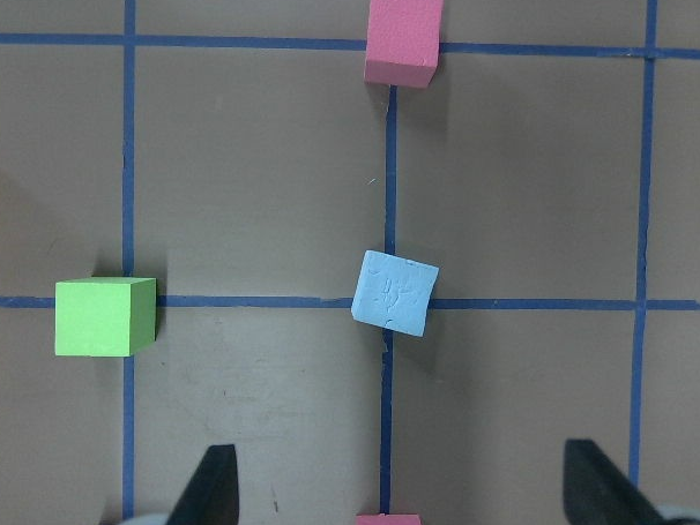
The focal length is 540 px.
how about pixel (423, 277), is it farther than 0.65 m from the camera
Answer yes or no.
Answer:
no
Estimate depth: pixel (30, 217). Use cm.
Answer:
The camera is separated from pixel (30, 217) by 49.1 cm.
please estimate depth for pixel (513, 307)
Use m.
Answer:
Seen from the camera, pixel (513, 307) lies at a depth of 0.504 m.
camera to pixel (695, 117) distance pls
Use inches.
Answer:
Pixel (695, 117) sits 19.8 in from the camera.
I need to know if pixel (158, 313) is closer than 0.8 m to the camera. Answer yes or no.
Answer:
yes
